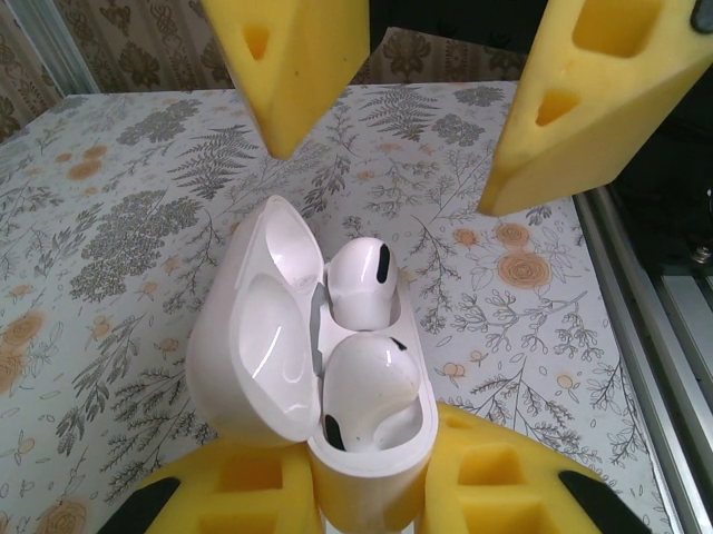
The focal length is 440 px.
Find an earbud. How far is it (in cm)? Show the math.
Position in the image: (372, 377)
Edge pixels: (323, 385), (412, 402)
Apparent size = √((412 − 323)² + (402 − 385)²) = 91 px
Physical size ≈ 1.5 cm
Distance = focal length × physical size / apparent size = 440 × 1.5 / 91 = 7.3 cm
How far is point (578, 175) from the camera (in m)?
0.076
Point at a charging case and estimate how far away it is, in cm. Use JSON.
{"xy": [265, 334], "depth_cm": 6.9}
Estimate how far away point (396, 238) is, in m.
0.373
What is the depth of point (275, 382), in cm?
6.6
